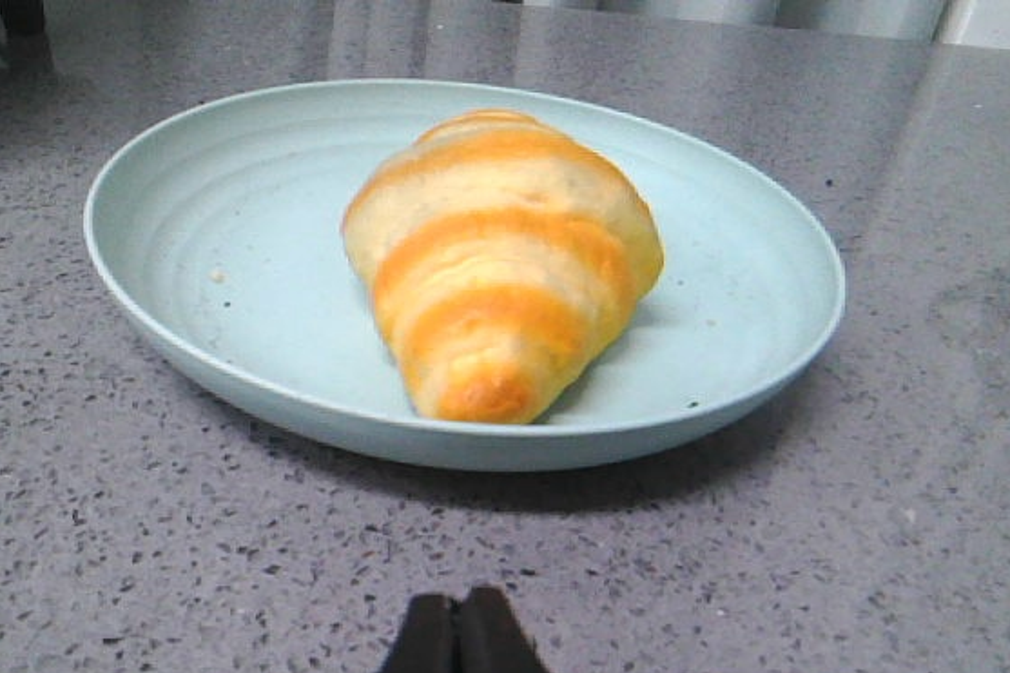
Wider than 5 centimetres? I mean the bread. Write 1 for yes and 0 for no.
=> 1
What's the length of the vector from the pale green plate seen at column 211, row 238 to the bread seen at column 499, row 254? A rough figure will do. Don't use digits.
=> Eleven centimetres
